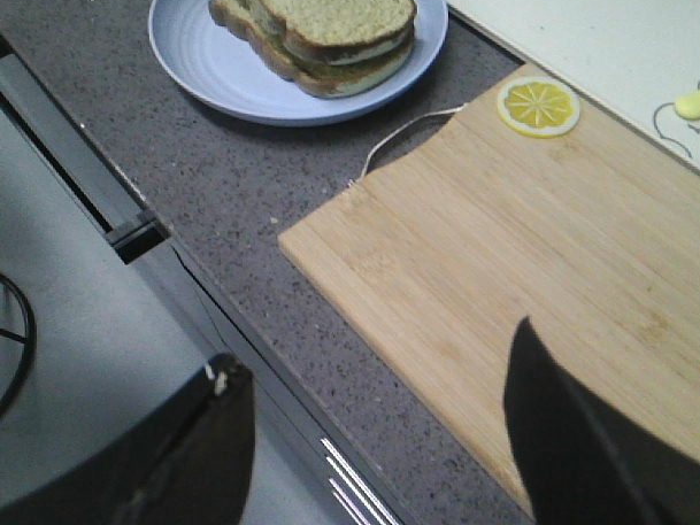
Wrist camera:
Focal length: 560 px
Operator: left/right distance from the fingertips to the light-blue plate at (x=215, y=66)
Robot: It's 12.1 cm to the left.
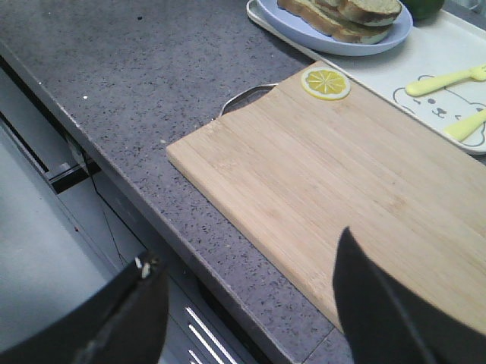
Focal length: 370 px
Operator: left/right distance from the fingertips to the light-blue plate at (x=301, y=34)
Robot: It's 6.8 cm to the right.
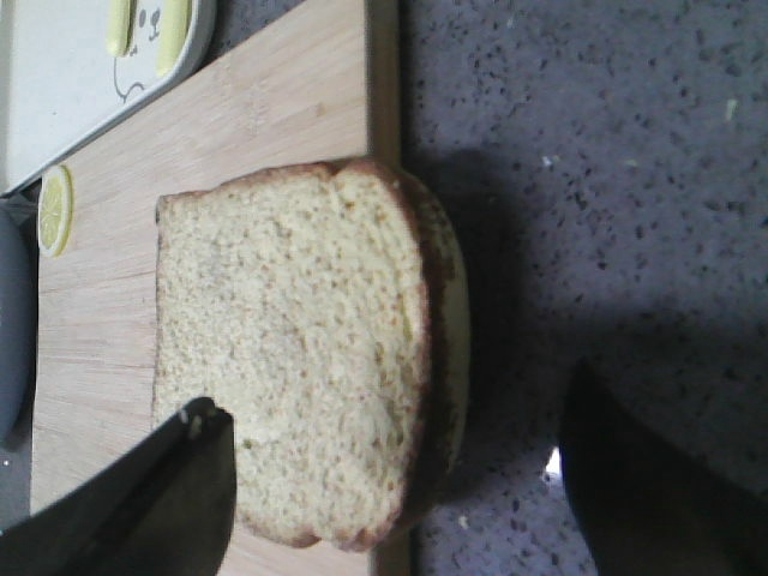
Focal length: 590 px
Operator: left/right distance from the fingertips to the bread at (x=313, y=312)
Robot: It's 2.2 cm to the left.
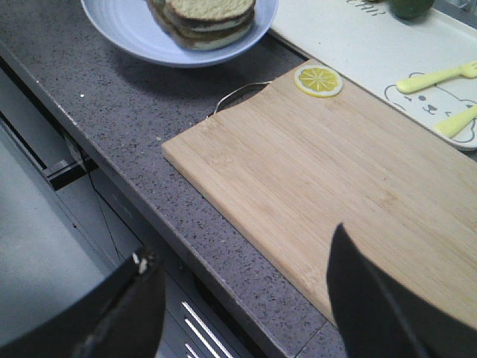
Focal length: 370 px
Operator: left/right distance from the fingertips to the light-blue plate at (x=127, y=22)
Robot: It's 14.6 cm to the left.
